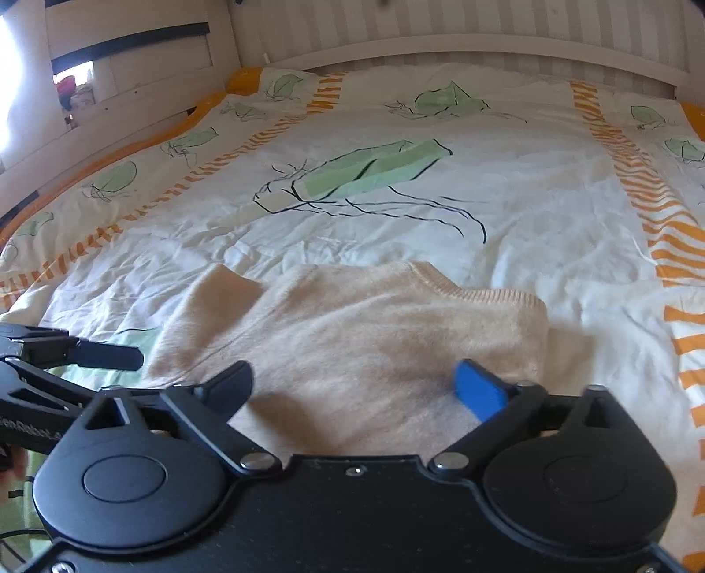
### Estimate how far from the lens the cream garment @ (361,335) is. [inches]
6 in.

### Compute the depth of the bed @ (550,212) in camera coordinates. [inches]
11 in.

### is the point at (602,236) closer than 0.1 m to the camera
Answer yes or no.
No.

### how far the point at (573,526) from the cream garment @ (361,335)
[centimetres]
12 cm.

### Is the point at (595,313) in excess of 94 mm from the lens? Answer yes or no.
Yes.

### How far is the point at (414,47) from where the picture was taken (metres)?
0.91 m.

